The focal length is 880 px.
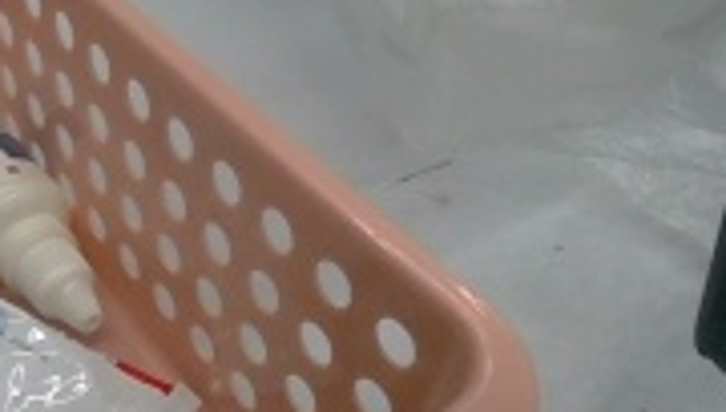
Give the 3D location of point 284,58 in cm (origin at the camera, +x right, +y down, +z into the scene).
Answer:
(-2.9, -5.2, 31.4)

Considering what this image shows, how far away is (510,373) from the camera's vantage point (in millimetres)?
125

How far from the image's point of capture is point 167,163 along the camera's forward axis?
176mm

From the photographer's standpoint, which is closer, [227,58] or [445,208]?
[445,208]

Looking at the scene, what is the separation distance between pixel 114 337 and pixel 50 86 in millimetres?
63

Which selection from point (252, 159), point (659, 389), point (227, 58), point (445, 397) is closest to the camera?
point (445, 397)

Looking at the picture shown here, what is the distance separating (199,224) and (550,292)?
0.118m

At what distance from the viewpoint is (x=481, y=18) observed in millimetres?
268

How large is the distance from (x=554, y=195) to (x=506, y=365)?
0.542 feet

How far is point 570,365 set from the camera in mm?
236

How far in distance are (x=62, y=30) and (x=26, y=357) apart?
0.075 m

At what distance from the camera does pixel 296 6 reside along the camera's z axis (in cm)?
34.1

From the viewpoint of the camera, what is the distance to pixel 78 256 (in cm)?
20.2

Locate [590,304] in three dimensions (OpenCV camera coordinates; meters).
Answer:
(0.062, 0.028, 0.254)

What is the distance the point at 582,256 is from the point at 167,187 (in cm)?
13.7

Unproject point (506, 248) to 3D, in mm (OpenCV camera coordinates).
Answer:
(41, 13, 264)

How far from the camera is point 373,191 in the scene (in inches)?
10.67

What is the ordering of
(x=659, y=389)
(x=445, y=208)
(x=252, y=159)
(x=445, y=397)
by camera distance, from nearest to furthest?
(x=445, y=397) < (x=252, y=159) < (x=659, y=389) < (x=445, y=208)

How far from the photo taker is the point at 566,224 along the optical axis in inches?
10.88

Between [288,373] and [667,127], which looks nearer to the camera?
[288,373]

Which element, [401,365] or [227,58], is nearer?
[401,365]

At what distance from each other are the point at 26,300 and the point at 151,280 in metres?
0.036

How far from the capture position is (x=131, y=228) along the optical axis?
0.198 meters
